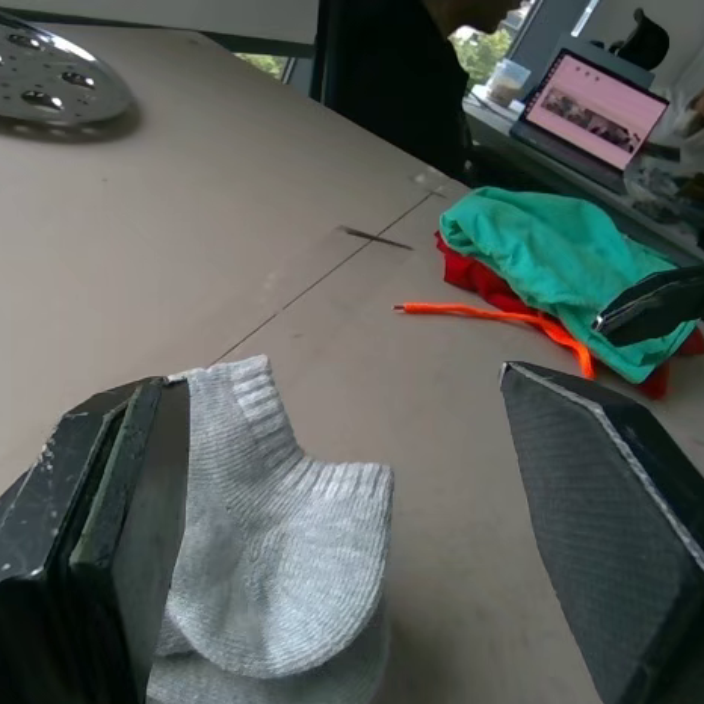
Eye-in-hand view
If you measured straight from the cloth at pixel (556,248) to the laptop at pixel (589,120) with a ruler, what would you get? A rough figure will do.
Estimated: 1.10 m.
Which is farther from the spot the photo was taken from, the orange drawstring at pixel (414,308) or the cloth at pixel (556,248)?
That would be the cloth.
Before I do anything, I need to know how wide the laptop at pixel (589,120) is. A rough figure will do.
Approximately 0.26 m.
